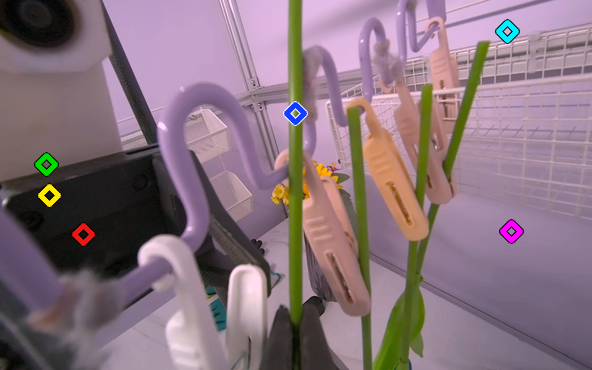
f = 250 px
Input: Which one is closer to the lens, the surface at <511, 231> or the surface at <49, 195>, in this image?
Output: surface at <49, 195>
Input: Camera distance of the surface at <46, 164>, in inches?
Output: 4.2
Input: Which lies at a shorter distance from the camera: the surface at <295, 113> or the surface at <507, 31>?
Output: surface at <295, 113>
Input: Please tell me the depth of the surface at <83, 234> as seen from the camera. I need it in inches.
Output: 4.3
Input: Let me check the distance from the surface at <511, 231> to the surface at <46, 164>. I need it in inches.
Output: 19.3
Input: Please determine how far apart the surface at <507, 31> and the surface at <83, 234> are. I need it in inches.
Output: 15.7
